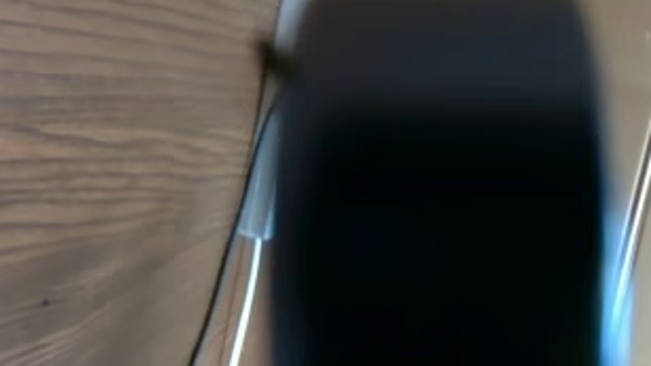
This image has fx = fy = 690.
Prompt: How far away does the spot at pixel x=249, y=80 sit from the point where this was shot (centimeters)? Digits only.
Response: 51.3

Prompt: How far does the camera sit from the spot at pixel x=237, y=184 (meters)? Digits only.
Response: 0.540

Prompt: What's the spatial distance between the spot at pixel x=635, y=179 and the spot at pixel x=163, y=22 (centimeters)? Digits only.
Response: 76.8

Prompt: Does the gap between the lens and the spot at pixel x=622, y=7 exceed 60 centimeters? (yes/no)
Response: Yes

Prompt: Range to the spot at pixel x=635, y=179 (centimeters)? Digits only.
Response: 91.6

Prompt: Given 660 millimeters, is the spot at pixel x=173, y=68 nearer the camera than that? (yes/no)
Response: Yes

